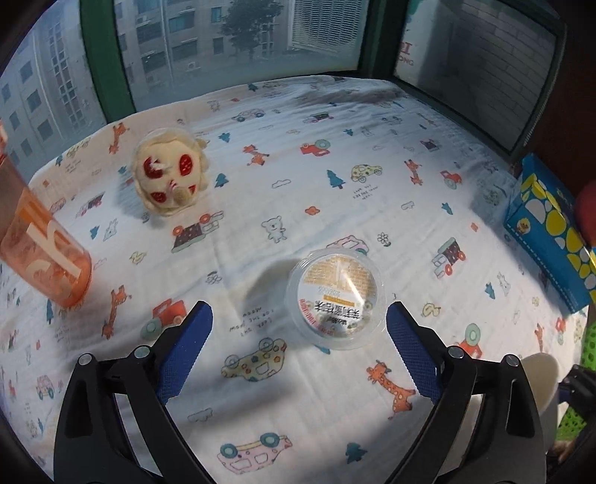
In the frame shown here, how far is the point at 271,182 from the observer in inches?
9.47

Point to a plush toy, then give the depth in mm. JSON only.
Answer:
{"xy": [167, 178], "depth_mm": 167}

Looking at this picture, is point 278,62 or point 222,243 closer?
point 222,243

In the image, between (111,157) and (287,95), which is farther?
(287,95)

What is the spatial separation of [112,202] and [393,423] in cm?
37.4

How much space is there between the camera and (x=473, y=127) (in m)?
0.391

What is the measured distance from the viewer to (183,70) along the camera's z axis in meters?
0.273

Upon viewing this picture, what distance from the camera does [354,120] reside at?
337mm

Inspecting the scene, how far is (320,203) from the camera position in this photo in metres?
0.227

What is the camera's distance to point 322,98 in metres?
0.372

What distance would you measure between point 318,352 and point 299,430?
61 mm

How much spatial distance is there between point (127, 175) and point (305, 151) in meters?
0.253

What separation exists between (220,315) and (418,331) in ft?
0.446

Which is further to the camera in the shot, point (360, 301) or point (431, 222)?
point (431, 222)

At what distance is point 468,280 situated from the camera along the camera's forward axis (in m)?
0.183

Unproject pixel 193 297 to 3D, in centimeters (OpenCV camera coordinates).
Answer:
(-8.5, 4.5, 16.6)

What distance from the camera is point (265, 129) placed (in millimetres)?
305

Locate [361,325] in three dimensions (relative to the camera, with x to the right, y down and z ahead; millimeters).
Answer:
(40, 55, 139)

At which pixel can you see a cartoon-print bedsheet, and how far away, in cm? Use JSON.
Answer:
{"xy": [335, 178], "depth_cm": 24.9}
